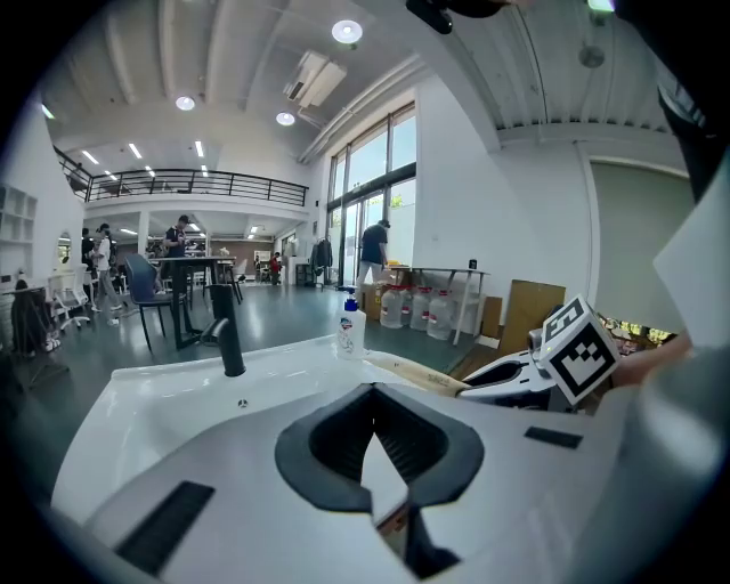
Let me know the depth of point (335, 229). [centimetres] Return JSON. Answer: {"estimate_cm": 474}
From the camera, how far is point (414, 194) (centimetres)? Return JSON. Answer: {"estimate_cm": 283}
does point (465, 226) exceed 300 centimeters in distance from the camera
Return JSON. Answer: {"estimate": false}
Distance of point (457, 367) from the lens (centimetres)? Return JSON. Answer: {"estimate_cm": 134}
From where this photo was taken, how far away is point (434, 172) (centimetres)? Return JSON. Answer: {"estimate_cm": 216}
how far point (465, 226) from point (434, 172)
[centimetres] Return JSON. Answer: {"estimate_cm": 100}
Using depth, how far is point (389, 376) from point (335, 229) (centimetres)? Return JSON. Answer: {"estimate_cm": 497}
